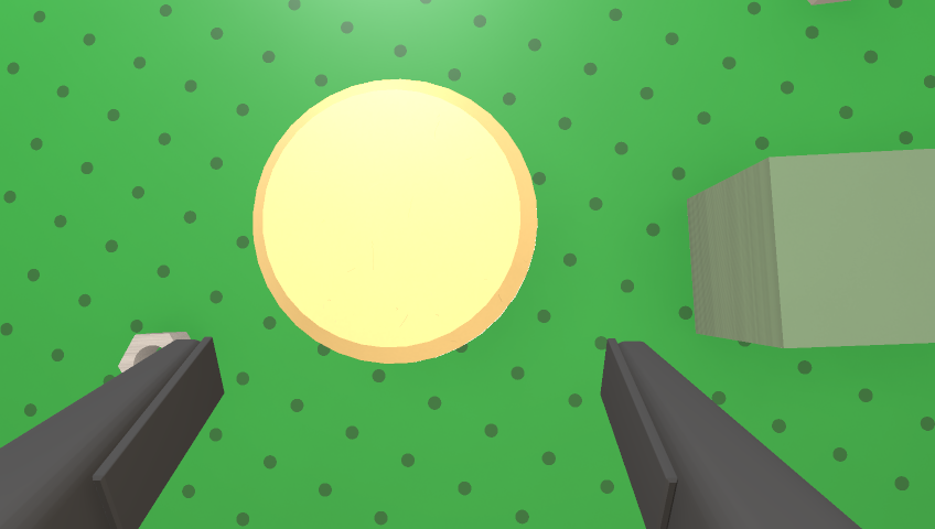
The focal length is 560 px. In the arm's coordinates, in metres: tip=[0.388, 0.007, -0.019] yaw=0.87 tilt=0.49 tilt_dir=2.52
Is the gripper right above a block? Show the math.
Block: at (818, 251)
Spot straight below the gripper: (427, 352)
Error right in the image ~ 0.112 m
Error up in the image ~ 0.027 m
Image right, in the arm's axes = (cos(yaw), sin(yaw)) = (cos(0.87), sin(0.87)) = (0.645, 0.764)
Image up, in the arm's axes = (-sin(yaw), cos(yaw)) = (-0.764, 0.645)
Move = error right * image right + error up * image up = 0.112 * (0.645, 0.764) + 0.027 * (-0.764, 0.645) = (0.052, 0.103) m
Target = tip + move = (0.388, 0.007) + (0.052, 0.103) = (0.440, 0.110) m
Length of the move = sqrt(0.052**2 + 0.103**2) = 0.115 m
Lined up (within 0.02 m)? 0.115 >= 0.02, so no
